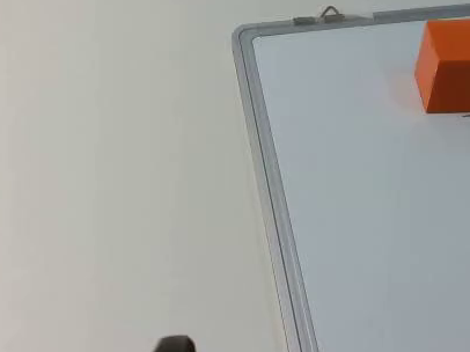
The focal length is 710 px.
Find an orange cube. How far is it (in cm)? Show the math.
Position in the image: (462, 60)
Edge pixels: (461, 20), (461, 111)
Apparent size = 111 − 20 = 91 px
Physical size ≈ 6.7 cm
Depth = focal length × physical size ÷ apparent size = 710 × 6.7 ÷ 91 = 52.3 cm
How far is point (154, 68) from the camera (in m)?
0.60
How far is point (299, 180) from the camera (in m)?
0.51
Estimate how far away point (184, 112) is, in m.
0.56
